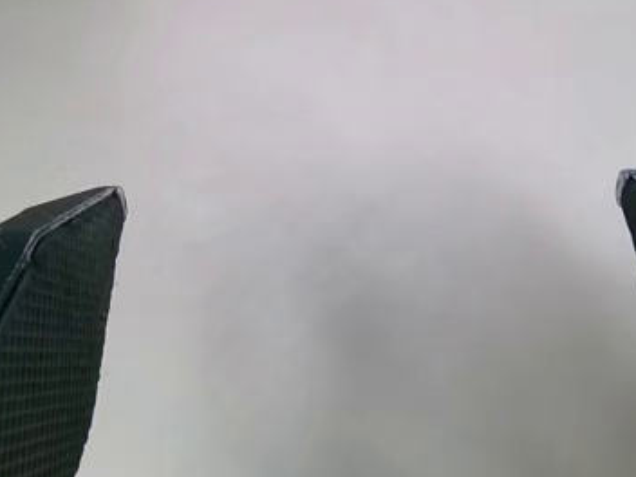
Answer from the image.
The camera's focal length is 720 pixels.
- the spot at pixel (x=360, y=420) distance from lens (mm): 170
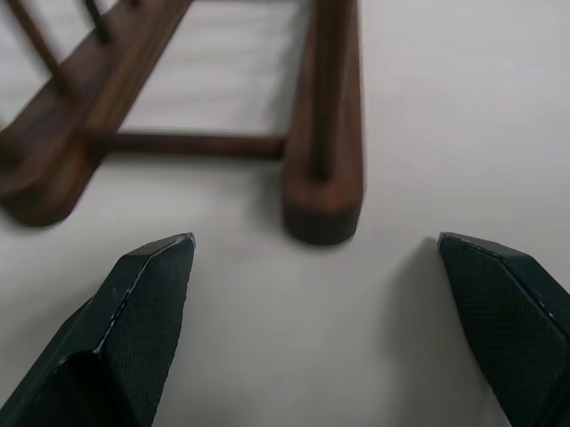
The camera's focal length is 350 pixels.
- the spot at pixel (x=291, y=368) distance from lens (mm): 87
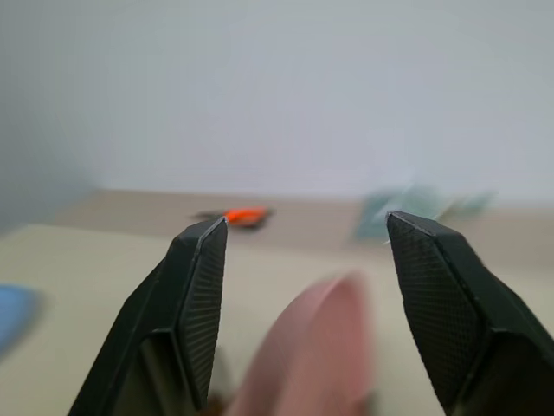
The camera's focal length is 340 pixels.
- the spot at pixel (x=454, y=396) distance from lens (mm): 66
